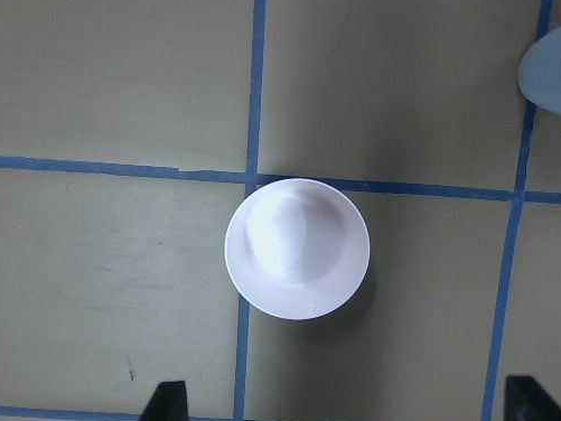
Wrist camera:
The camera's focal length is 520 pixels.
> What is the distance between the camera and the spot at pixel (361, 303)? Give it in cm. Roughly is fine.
Maybe 48 centimeters.
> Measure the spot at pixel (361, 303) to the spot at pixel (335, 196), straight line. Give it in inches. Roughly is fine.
Straight line: 4 inches.
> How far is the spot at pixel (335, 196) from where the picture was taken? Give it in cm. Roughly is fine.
I'd say 43 centimeters.
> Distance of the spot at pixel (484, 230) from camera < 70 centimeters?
yes
